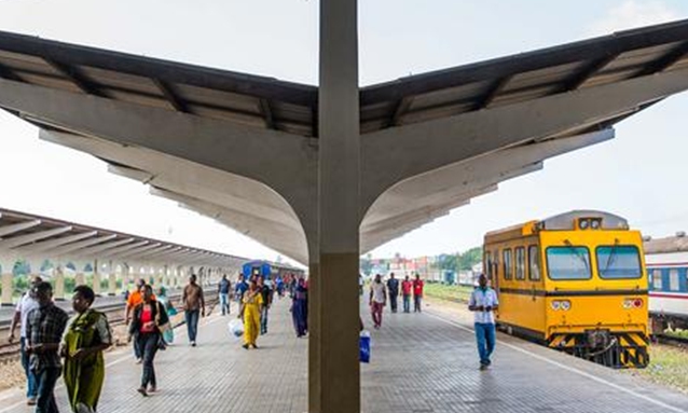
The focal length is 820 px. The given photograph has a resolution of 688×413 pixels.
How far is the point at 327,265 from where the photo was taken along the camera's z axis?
6.11 m

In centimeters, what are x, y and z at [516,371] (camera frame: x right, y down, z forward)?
(300, 288, 1409)

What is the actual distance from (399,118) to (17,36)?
3.87 m

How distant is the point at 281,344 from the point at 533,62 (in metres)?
14.7

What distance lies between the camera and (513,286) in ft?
64.5

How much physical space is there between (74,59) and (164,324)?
6220 millimetres

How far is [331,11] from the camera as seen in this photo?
6348mm

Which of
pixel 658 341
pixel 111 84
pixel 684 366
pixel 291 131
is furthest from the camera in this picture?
pixel 658 341

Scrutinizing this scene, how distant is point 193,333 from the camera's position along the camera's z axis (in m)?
19.6

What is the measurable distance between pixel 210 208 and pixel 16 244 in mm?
27525

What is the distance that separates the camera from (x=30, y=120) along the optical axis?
976 centimetres

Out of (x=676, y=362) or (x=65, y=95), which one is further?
(x=676, y=362)

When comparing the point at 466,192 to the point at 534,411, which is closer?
the point at 534,411

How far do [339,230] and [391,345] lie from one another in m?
14.4

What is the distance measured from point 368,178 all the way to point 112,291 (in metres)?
76.3

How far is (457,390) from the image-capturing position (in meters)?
12.1

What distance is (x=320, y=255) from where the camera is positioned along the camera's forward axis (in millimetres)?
6150

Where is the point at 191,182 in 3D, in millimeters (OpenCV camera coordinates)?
(-2138, -328, 11650)

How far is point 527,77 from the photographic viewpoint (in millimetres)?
8144

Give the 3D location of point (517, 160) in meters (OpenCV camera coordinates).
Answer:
(2.70, -0.72, 12.71)

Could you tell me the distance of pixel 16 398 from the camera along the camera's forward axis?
480 inches

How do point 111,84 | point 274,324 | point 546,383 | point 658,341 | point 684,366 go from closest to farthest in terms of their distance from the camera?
point 111,84 → point 546,383 → point 684,366 → point 658,341 → point 274,324
